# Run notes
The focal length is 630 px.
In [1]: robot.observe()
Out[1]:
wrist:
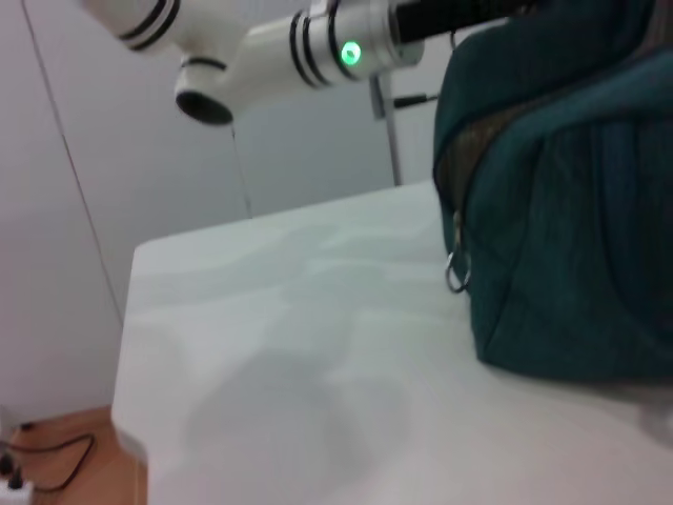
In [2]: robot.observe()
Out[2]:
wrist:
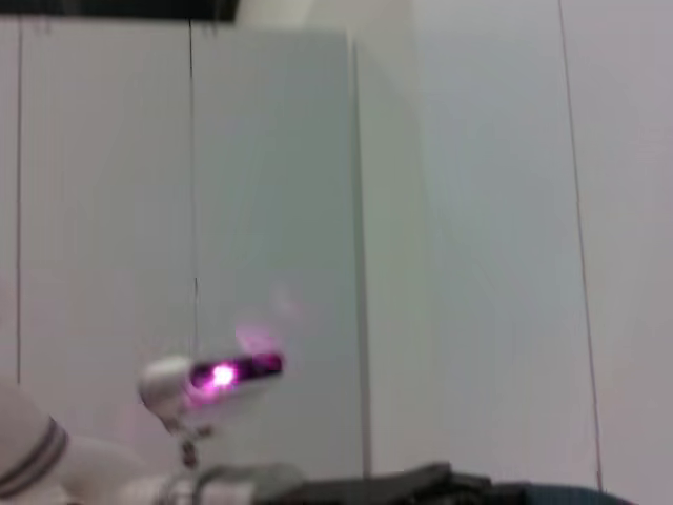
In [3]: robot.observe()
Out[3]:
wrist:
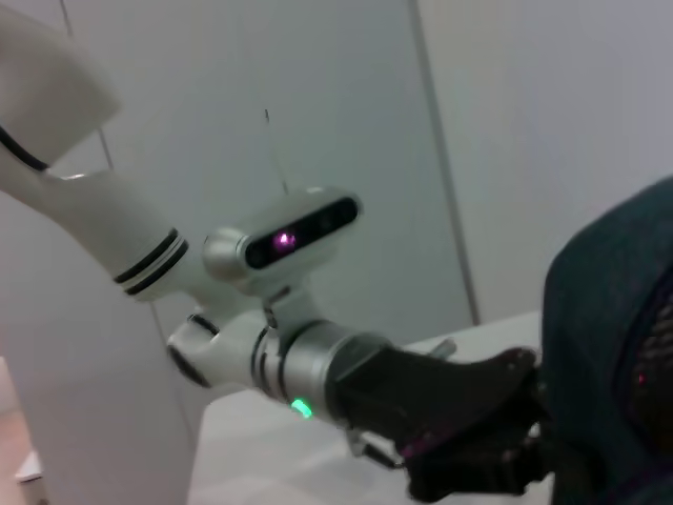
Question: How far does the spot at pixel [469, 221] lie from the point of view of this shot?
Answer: 135.5 centimetres

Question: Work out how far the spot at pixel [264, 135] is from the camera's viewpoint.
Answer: 134.8 centimetres

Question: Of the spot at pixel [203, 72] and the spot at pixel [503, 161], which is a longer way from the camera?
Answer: the spot at pixel [203, 72]

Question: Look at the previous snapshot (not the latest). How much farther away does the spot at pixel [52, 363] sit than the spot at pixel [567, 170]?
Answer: 65.0 centimetres

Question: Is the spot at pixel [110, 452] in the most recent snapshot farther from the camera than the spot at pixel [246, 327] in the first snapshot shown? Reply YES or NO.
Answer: YES

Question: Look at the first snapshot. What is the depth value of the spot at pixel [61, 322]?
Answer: 163.6 centimetres

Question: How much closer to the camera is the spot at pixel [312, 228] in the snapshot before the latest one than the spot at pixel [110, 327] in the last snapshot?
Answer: 21.1 centimetres

